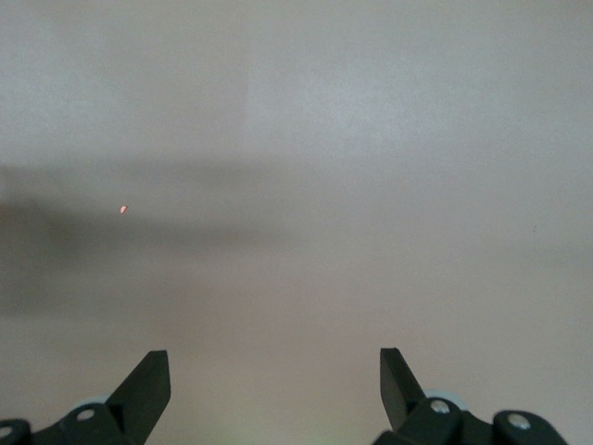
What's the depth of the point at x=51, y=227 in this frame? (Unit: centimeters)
55.1 cm
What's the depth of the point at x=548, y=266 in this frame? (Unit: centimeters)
58.2 cm
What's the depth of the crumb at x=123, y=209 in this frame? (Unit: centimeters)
54.6 cm
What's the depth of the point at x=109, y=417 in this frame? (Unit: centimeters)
10.3 cm
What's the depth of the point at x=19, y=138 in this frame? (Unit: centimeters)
51.8 cm
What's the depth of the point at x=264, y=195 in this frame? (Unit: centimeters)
54.6 cm
